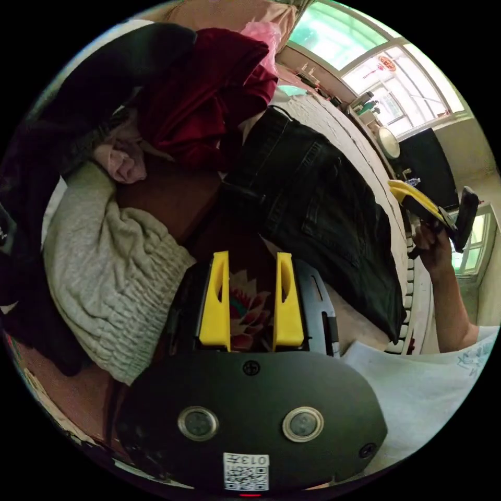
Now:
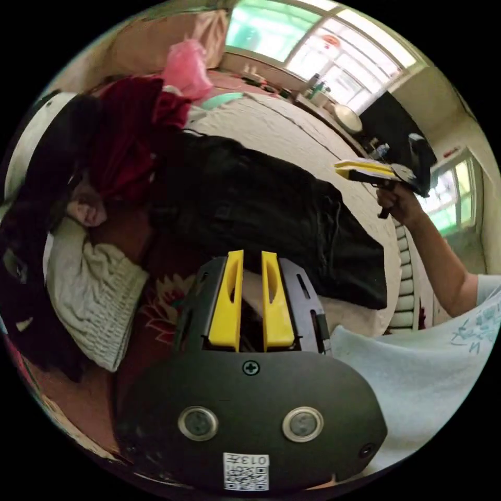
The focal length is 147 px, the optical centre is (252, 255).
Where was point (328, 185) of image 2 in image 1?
[380, 210]
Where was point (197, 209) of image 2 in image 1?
[285, 200]
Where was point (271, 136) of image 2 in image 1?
[335, 144]
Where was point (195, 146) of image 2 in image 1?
[289, 130]
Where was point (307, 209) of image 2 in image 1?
[366, 229]
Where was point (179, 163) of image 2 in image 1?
[268, 139]
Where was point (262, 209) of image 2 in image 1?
[341, 221]
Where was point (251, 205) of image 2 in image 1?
[334, 214]
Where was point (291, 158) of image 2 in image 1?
hidden
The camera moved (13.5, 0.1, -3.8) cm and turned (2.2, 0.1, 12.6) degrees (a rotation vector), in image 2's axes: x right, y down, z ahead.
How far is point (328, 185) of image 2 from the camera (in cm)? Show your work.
Same point in image 1: (380, 210)
Lens distortion: too large to triangulate
Estimated depth ≈ 40.6 cm
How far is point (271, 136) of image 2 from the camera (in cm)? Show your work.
Same point in image 1: (335, 144)
Lens distortion: too large to triangulate
Estimated depth ≈ 44.3 cm
